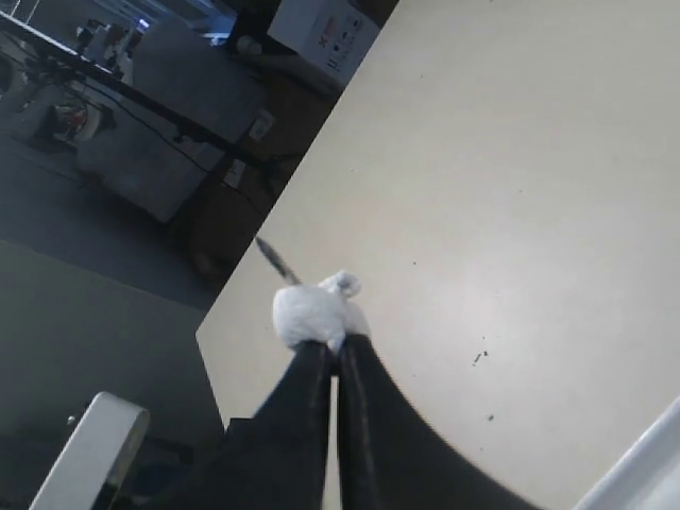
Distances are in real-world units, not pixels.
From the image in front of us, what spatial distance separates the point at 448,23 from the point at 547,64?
0.762ft

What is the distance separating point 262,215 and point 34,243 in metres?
0.682

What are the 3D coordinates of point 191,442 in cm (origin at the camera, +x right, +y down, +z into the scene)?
(-49.6, 70.6, 178.1)

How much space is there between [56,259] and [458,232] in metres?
1.315

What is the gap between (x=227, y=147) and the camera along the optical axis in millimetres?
1631

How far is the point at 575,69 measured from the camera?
0.493 m

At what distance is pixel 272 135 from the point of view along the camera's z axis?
188.2cm

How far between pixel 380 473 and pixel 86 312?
165.6cm

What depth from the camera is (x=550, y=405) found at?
36.7 cm

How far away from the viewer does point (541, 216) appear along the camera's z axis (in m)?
0.447

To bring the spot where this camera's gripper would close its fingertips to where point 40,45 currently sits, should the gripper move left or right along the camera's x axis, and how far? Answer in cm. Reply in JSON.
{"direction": "left", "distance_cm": 72.8}

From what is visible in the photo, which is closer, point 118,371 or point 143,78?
point 118,371

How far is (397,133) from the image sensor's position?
69.5 cm

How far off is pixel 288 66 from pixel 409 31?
103.3 cm

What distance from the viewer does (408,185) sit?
0.623 meters

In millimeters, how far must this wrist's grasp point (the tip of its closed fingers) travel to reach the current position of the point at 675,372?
286

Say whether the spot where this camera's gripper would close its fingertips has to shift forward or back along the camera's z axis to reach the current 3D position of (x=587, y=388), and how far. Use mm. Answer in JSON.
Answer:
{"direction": "forward", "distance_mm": 233}

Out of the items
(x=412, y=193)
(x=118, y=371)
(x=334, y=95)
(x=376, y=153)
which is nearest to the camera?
(x=412, y=193)

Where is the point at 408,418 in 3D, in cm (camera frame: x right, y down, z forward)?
(1.1, 2.9, 8.3)

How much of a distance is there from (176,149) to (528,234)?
5.226 feet

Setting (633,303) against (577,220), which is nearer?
(633,303)

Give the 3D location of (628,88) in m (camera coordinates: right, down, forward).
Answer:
(0.239, -0.119, 0.436)

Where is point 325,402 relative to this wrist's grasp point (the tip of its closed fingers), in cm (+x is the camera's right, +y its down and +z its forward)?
(-0.2, -0.3, -2.9)

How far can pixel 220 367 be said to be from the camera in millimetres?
803

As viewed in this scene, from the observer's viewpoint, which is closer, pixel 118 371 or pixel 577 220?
pixel 577 220

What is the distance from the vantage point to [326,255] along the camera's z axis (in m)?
0.701

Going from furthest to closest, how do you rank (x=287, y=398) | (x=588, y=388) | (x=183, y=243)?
(x=183, y=243), (x=588, y=388), (x=287, y=398)
